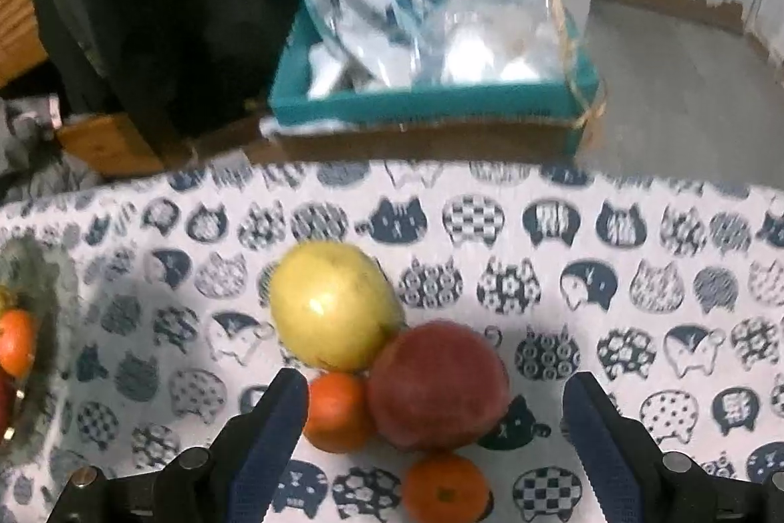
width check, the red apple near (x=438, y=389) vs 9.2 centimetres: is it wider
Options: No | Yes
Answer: No
